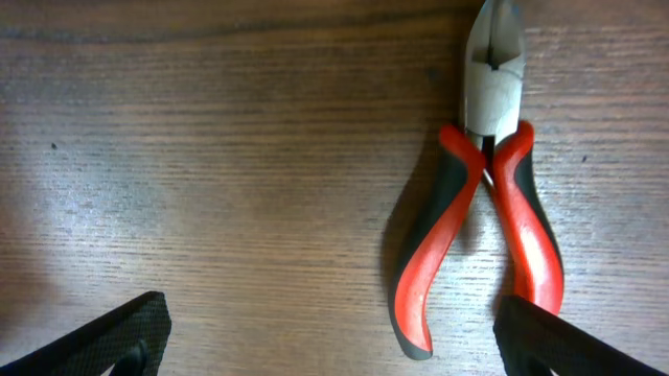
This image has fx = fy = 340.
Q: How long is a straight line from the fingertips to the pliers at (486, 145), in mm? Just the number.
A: 60
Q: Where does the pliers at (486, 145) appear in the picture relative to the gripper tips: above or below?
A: above
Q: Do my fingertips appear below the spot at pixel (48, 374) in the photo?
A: no
